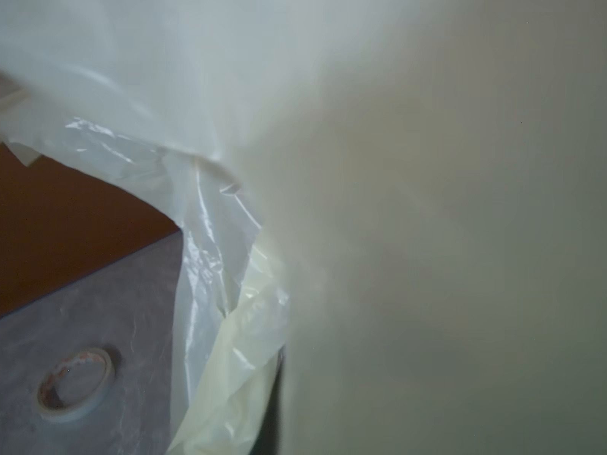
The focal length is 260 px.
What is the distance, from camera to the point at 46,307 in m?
0.501

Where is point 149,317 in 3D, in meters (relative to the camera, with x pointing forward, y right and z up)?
(0.518, -0.311, -0.169)

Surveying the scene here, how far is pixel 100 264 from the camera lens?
2.009 feet

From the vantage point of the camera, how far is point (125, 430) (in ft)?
1.243

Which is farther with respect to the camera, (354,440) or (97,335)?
(97,335)

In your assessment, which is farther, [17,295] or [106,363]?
[17,295]

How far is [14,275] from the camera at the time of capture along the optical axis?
487 millimetres

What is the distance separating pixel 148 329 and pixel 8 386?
0.624 feet

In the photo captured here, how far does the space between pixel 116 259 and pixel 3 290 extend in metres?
0.189

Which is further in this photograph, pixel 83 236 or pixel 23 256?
pixel 83 236

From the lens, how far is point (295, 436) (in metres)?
0.074

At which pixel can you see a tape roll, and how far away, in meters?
(74, 382), 0.414 meters

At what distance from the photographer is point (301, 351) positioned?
227mm

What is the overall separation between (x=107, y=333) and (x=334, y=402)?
47.1 centimetres

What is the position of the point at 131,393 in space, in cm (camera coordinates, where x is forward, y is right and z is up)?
(41.5, -27.7, -24.9)

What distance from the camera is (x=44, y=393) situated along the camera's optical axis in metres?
0.392

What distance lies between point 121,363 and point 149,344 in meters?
0.046

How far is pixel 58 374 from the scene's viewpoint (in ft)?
1.360
